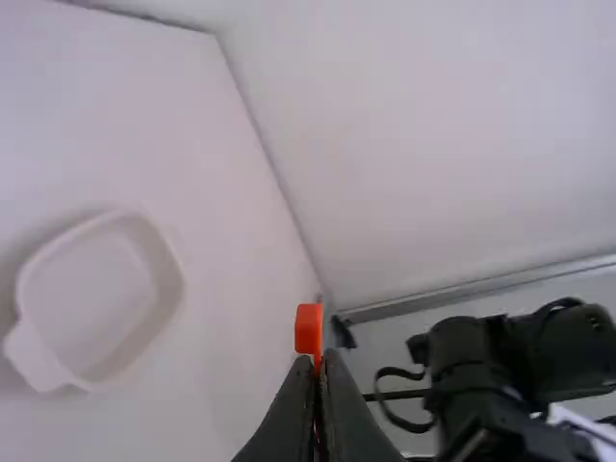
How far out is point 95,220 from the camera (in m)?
0.379

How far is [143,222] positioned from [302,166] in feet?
1.805

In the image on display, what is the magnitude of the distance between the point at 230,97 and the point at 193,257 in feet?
1.438

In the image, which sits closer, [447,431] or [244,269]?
[447,431]

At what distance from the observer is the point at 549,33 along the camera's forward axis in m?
0.732

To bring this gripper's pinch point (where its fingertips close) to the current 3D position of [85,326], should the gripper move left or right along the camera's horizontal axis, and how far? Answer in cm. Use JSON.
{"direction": "left", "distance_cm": 23.2}

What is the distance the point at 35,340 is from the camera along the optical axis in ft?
0.950

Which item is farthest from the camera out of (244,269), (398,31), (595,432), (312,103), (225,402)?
(312,103)

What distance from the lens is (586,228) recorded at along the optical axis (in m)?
0.859

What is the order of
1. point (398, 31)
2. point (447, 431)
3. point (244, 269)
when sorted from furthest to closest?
point (398, 31), point (244, 269), point (447, 431)

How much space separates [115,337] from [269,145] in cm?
64.2

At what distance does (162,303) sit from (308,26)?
2.187 feet

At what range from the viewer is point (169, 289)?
0.470 metres

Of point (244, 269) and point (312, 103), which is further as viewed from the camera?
point (312, 103)

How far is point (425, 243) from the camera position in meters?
0.954

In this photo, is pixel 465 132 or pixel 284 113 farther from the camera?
pixel 284 113

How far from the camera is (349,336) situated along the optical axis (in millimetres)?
976

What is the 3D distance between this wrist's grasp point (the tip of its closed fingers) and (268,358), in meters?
0.631

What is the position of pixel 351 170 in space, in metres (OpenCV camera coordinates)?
(0.087, -0.156, 0.920)

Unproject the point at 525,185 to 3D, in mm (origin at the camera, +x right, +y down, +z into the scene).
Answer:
(475, -113, 849)

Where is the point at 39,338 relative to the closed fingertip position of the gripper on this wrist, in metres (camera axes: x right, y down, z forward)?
(-0.218, 0.047, 0.198)

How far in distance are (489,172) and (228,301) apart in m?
0.640

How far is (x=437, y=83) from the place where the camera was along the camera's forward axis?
80.4cm

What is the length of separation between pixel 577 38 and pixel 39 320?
971 mm

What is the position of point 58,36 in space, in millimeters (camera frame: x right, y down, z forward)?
(-308, -237, 444)

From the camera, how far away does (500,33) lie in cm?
74.7

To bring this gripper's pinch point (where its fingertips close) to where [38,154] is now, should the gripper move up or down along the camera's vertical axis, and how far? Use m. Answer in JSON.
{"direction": "up", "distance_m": 0.116}
